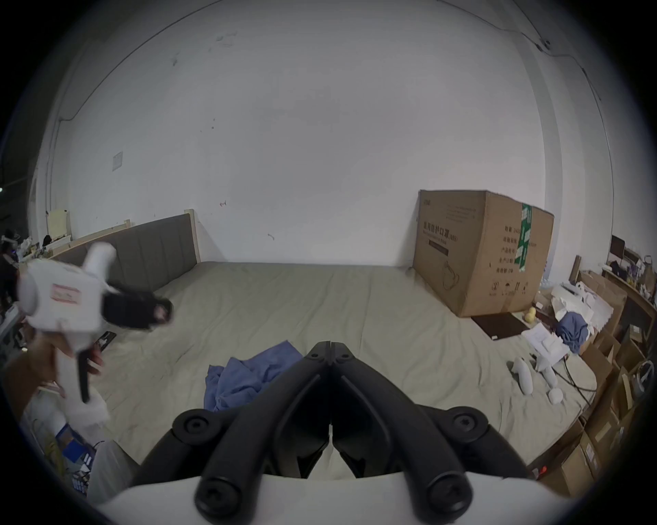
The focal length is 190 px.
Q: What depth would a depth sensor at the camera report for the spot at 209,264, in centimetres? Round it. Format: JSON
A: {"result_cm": 119}
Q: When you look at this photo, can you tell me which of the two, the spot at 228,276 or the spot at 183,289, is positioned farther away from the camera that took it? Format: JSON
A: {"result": "spot at 228,276"}
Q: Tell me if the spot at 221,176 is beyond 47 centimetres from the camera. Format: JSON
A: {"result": true}
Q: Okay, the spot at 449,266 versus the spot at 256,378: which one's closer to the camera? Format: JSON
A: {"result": "spot at 256,378"}
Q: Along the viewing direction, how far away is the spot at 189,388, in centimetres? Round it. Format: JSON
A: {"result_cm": 33}
